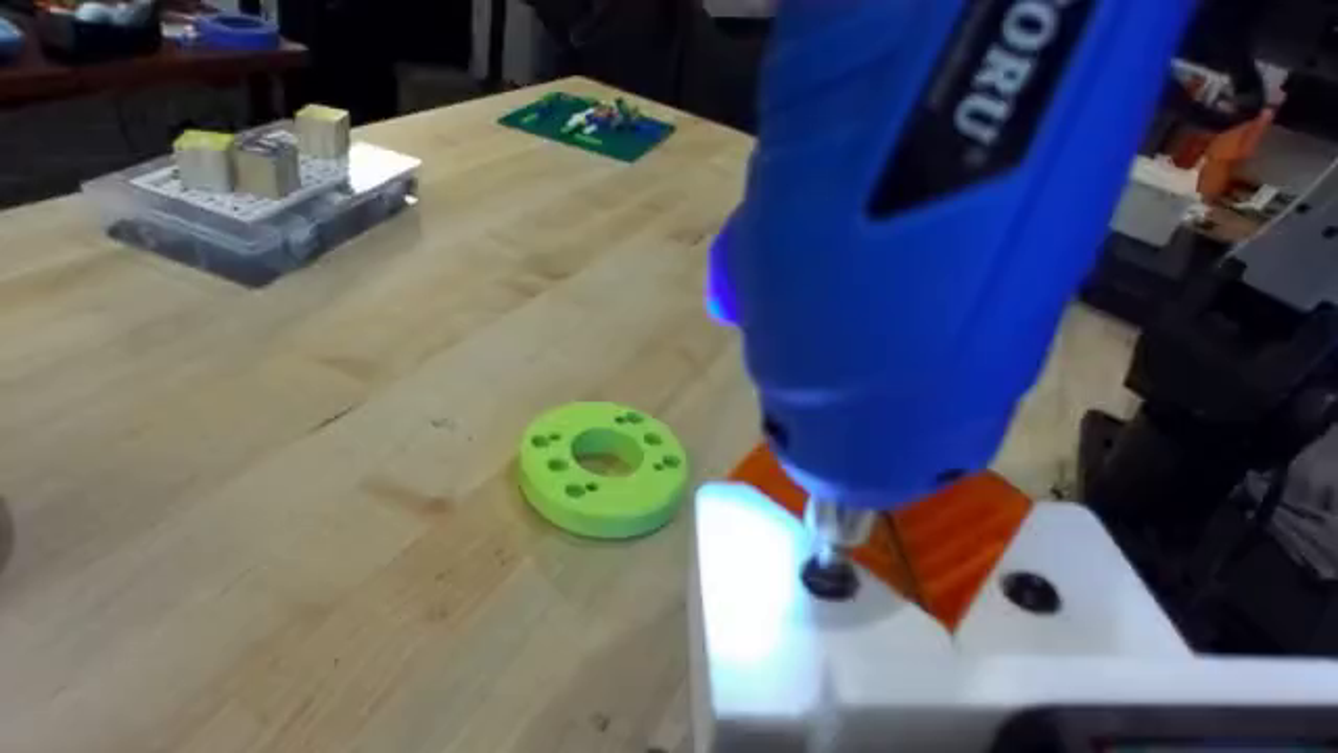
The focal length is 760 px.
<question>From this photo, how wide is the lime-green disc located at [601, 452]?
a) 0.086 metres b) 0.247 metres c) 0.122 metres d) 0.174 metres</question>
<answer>a</answer>
